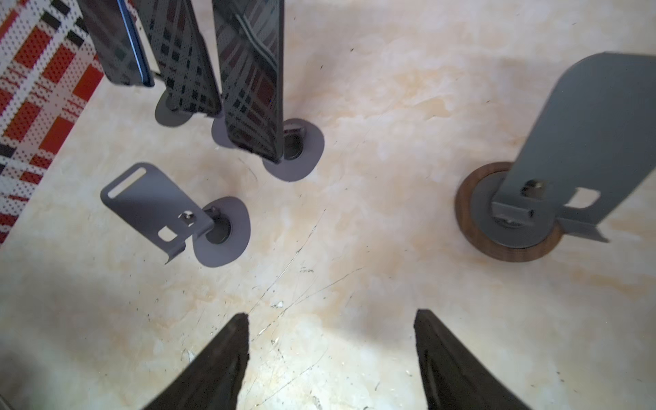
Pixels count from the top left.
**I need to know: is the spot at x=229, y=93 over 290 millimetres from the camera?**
No.

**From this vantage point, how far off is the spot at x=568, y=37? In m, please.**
Around 0.261 metres.

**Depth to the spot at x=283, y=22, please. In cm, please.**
Around 17.5 centimetres.

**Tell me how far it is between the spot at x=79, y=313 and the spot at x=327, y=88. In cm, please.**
Around 44.3 centimetres.

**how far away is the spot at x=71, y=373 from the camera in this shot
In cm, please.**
Around 28.9 centimetres.

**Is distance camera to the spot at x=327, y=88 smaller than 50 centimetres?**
Yes.

